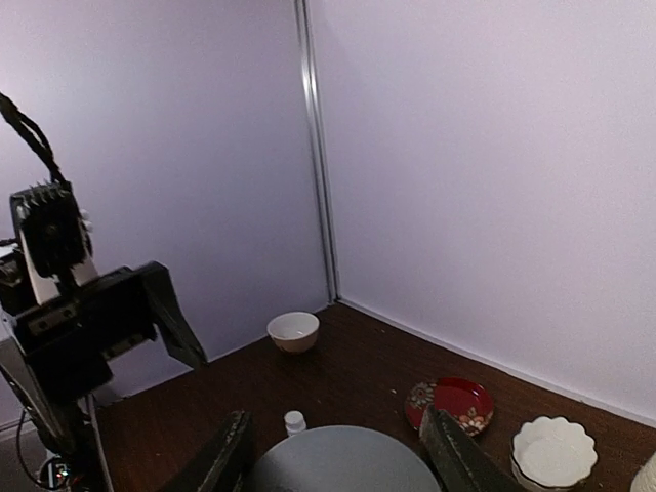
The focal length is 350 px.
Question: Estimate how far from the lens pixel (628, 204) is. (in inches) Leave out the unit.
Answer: 15.5

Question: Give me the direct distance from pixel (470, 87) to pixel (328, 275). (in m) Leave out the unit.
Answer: 0.647

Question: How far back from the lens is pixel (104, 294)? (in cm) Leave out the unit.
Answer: 19.4

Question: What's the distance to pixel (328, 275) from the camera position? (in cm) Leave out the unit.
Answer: 100.9

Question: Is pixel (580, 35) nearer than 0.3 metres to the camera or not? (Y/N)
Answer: N.

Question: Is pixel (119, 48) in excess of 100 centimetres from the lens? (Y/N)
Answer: N.

